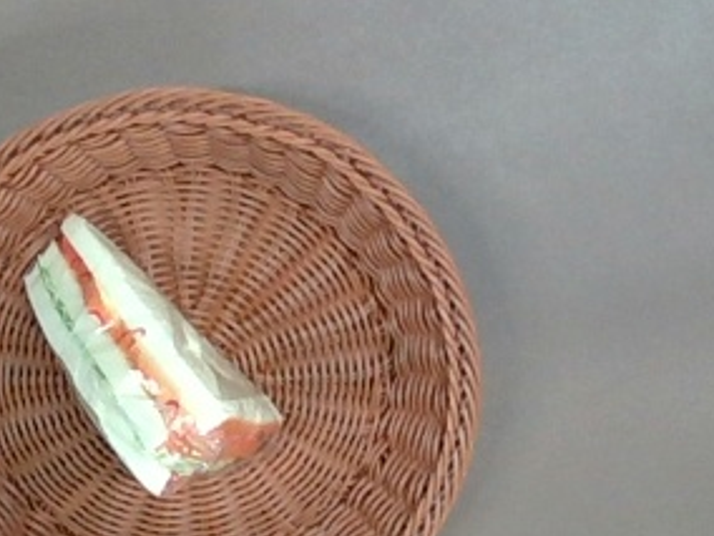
How far is point (26, 232) from me, looking through this camera? About 493 mm
Okay, point (416, 154) versus point (225, 446): which one's closer to the camera? Point (225, 446)
What is the Euclidean distance between point (416, 154) and point (26, 232)? About 209 mm
Give the 3D distance separating point (348, 6) and point (225, 446). About 237 mm
Straight-line distance, point (197, 242) to point (712, 283)? About 283 mm
At what distance from the camera does point (712, 283) appear? About 558 mm
From this vantage point, how far off is point (46, 89)? About 499 mm
